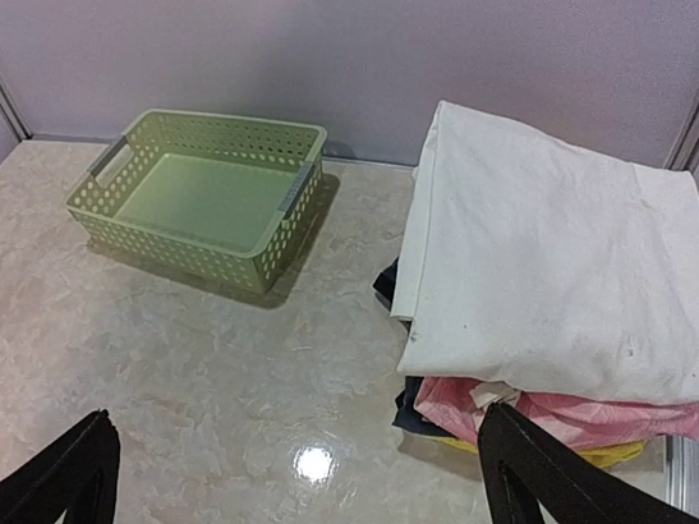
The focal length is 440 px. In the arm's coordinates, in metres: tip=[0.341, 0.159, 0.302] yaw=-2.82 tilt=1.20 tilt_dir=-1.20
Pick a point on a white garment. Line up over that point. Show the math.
White garment: at (550, 267)
Where the gripper would land: (349, 519)
Offset right in the image ≈ 0.157 m
Offset up in the image ≈ 0.128 m
Image right, in the arm's axes = (cos(yaw), sin(yaw)) = (cos(-2.82), sin(-2.82)) = (-0.949, -0.316)
Image up, in the arm's axes = (-sin(yaw), cos(yaw)) = (0.316, -0.949)
Move = offset right * image right + offset up * image up = 0.157 * (-0.949, -0.316) + 0.128 * (0.316, -0.949) = (-0.109, -0.171) m
New position = tip + move = (0.341, 0.159) + (-0.109, -0.171) = (0.232, -0.012) m
Distance to move = sqrt((-0.109)^2 + (-0.171)^2) = 0.203 m
Already lined up (within 0.02 m)? 0.203 >= 0.02, so no
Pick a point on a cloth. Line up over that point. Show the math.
Cloth: at (587, 424)
Where the gripper would land: (349, 519)
Offset right in the image ≈ 0.173 m
Offset up in the image ≈ 0.027 m
Image right, in the arm's axes = (cos(yaw), sin(yaw)) = (cos(-2.82), sin(-2.82)) = (-0.949, -0.316)
Image up, in the arm's axes = (-sin(yaw), cos(yaw)) = (0.316, -0.949)
Move = offset right * image right + offset up * image up = 0.173 * (-0.949, -0.316) + 0.027 * (0.316, -0.949) = (-0.156, -0.080) m
New position = tip + move = (0.341, 0.159) + (-0.156, -0.080) = (0.185, 0.079) m
Distance to move = sqrt((-0.156)^2 + (-0.080)^2) = 0.175 m
Already lined up (within 0.02 m)? 0.175 >= 0.02, so no
